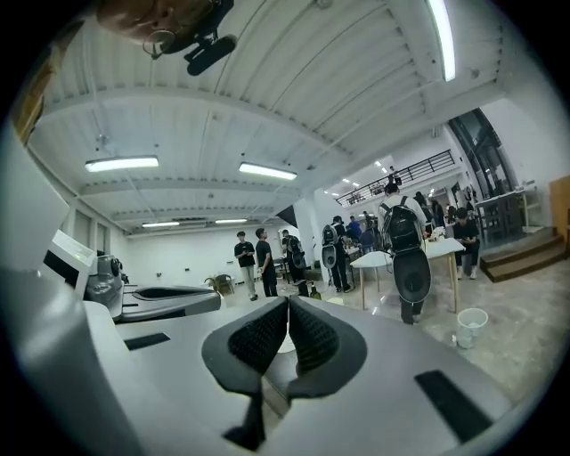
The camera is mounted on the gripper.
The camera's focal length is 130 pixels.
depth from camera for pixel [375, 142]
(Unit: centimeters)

about 238.5 cm

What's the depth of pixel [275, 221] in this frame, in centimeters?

about 589.0 cm

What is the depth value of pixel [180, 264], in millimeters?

about 4220 mm

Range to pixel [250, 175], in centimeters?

about 297.0 cm

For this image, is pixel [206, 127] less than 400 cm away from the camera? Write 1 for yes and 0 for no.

1

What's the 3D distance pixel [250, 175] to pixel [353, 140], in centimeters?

about 240.1 cm

